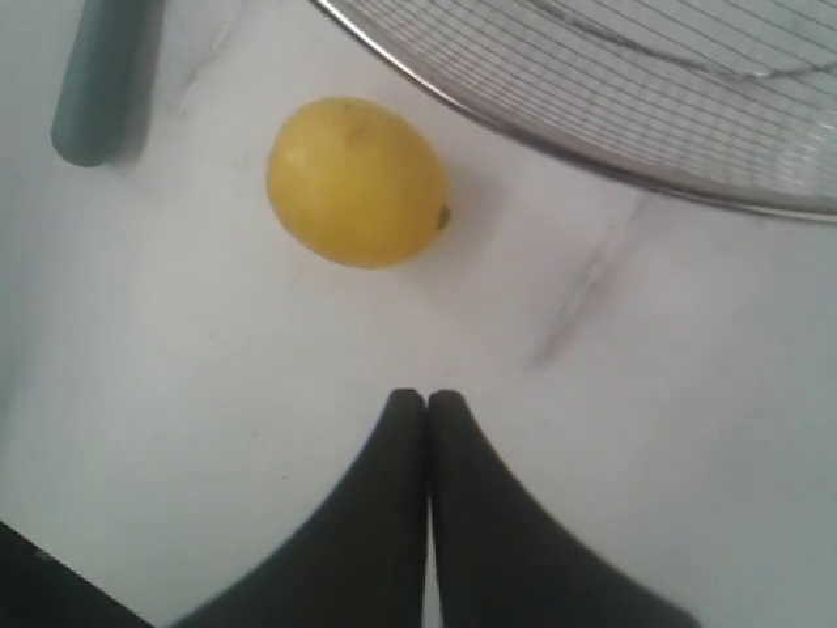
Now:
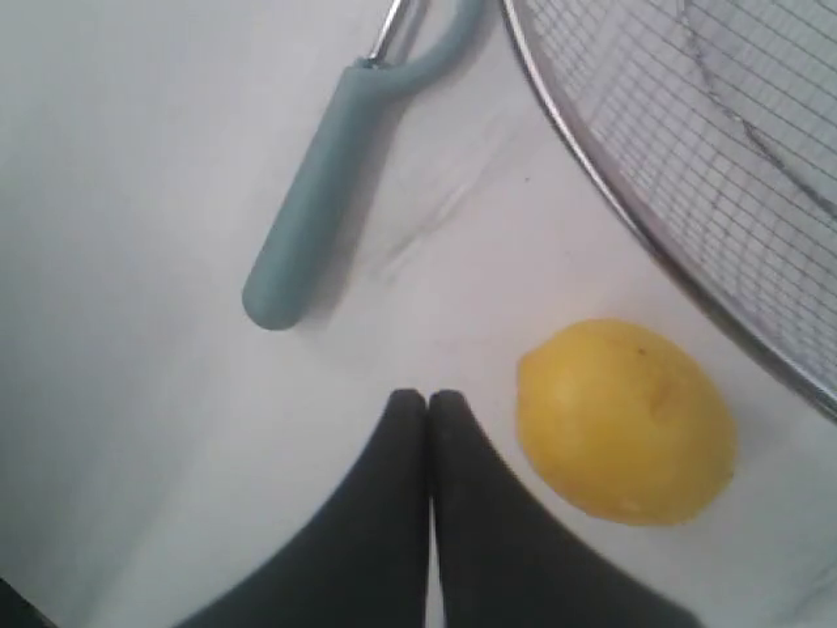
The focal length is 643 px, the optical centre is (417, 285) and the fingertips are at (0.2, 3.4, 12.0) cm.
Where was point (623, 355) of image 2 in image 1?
[333, 112]
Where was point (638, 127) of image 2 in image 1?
out of view
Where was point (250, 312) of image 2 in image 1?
[60, 150]
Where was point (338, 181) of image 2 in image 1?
[120, 22]
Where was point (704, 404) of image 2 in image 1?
[402, 143]
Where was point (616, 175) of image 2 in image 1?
out of view
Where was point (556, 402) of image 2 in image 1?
[289, 162]
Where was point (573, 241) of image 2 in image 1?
[322, 53]
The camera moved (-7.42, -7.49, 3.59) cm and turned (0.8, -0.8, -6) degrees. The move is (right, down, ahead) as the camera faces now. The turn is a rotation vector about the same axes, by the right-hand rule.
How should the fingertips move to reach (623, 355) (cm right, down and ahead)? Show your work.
Same point in image 1: (333, 112)
Lens distortion: small
With the camera's turn undone = (333, 112) rotated by (-0.8, 0.8, 6) degrees = (360, 115)
Parallax in x = 360 − 623 = -263 px
Pixels from centre = 360 − 417 = -57 px
Depth = (focal length × move right − pixels from centre × move ahead) ÷ parallax = (643 × (-7.42) − (-57) × 3.59) ÷ (-263) = (-4771.06 − (-204.63)) ÷ (-263) = -4566.43 ÷ (-263) = 17.4 cm
Right of the camera = (x − centre x) × depth ÷ focal length = (623 − 417) × 17.4 ÷ 643 = 5.6 cm
Down from the camera = (y − centre y) × depth ÷ focal length = (355 − 285) × 17.4 ÷ 643 = 1.9 cm
Offset = (right, down, depth) − fingertips = (5.6, 1.9, 17.4) − (0.2, 3.4, 12.0) = (5.4, -1.5, 5.4) cm
Between the fingers? no
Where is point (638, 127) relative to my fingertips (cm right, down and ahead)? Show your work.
Same point in image 1: out of view, so can't triangulate
Depth ≈ 20.1 cm
Right of the camera = (x − centre x) × depth ÷ focal length = (638 − 417) × 20.1 ÷ 643 = 6.9 cm
Down from the camera = (y − centre y) × depth ÷ focal length = (127 − 285) × 20.1 ÷ 643 = -4.9 cm
Offset = (right, down, depth) − fingertips = (6.9, -4.9, 20.1) − (0.2, 3.4, 12.0) = (6.7, -8.3, 8.1) cm
Between the fingers? no
